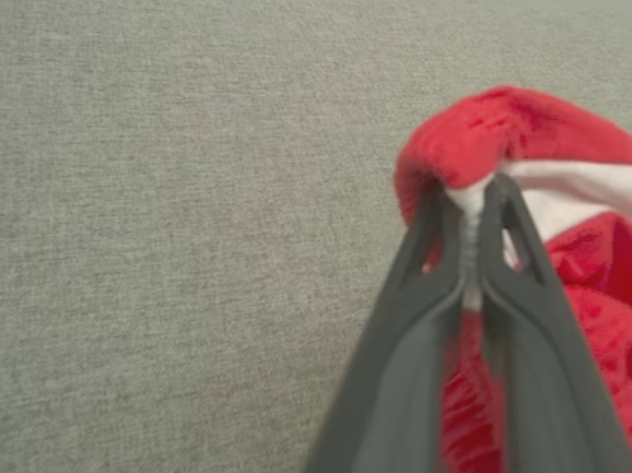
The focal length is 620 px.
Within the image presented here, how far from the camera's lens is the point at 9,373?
0.167 metres

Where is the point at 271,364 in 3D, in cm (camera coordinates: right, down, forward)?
(-1.1, 3.4, 17.7)

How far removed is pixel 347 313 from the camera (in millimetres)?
191

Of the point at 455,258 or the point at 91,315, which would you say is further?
the point at 91,315

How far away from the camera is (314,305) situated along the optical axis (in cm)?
19.1

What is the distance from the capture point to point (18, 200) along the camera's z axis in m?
0.199

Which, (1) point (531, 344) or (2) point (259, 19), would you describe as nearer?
(1) point (531, 344)

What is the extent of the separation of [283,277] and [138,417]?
0.175ft

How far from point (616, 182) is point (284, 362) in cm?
10.3

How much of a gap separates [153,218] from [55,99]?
2.49 inches

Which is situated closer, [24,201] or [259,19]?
[24,201]

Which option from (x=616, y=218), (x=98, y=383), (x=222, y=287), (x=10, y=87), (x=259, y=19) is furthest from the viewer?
(x=259, y=19)

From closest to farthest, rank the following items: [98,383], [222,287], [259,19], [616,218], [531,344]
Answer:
[531,344]
[616,218]
[98,383]
[222,287]
[259,19]

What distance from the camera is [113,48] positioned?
0.255 meters

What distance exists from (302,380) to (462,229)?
3.88 inches

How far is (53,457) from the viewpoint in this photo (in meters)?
0.157

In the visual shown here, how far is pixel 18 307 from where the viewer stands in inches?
7.00

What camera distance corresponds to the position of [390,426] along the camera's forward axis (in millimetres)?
65

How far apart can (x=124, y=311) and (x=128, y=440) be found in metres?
0.035

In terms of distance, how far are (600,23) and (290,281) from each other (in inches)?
12.59

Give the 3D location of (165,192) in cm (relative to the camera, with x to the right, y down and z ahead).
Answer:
(-4.6, -1.5, 21.0)

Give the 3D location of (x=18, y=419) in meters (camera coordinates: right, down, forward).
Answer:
(-0.065, 0.040, 0.161)

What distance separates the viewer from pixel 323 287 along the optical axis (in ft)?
0.641
